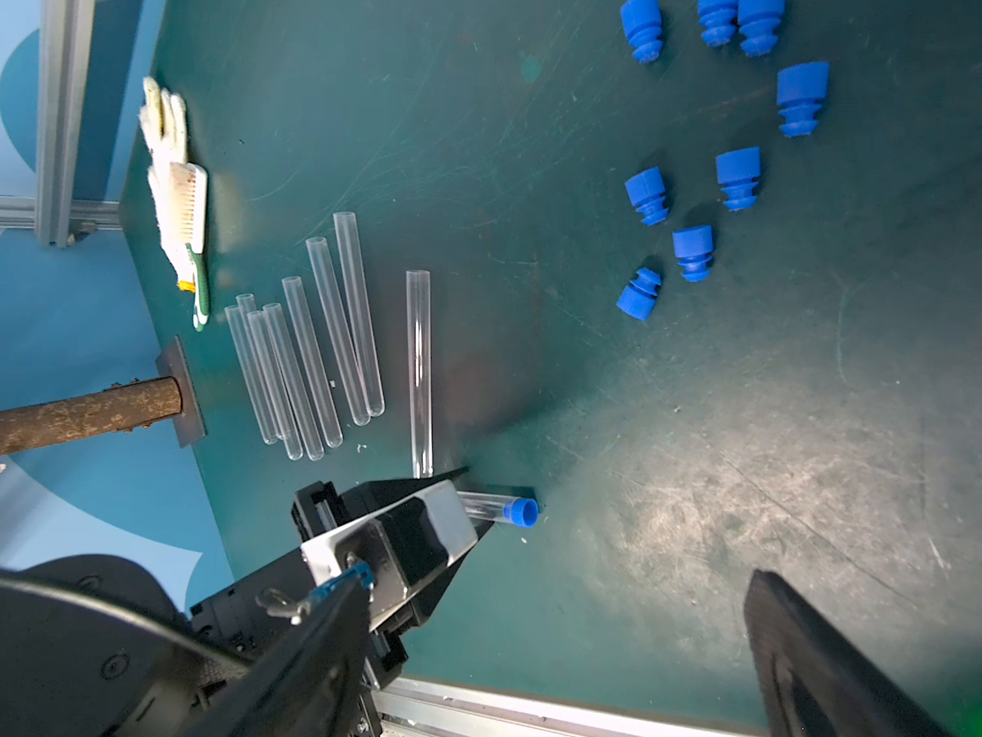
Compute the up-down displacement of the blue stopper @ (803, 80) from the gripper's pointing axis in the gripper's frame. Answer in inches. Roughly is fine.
4 inches up

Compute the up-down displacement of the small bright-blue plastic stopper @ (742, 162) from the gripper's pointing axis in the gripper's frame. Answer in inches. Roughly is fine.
3 inches up

